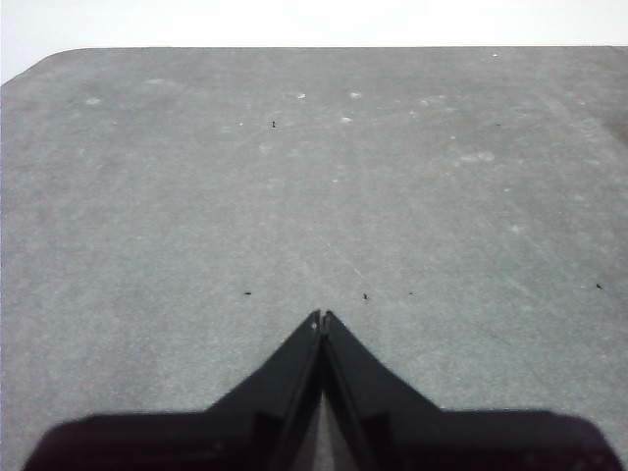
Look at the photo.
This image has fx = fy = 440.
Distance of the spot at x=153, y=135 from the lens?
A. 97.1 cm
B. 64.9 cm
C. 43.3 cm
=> C. 43.3 cm
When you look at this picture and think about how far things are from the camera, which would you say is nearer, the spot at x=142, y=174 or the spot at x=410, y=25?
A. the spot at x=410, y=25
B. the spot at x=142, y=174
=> B. the spot at x=142, y=174
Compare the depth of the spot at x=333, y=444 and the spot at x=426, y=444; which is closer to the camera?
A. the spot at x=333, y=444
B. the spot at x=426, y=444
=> B. the spot at x=426, y=444
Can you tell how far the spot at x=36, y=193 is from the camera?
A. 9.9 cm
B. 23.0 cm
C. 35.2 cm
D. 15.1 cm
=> C. 35.2 cm
